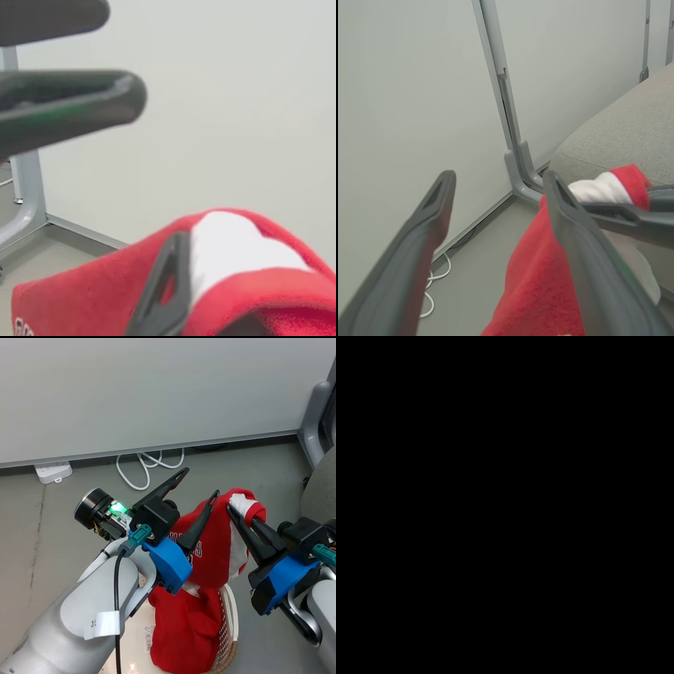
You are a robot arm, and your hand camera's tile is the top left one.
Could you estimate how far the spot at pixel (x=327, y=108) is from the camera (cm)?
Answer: 57.0 cm
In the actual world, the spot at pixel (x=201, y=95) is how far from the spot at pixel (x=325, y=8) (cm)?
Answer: 19.8 cm
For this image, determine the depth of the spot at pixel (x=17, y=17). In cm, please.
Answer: 11.0 cm
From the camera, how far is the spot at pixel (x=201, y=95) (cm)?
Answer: 65.8 cm
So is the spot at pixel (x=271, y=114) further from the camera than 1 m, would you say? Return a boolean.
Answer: false
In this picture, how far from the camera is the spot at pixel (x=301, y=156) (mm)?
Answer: 610 mm
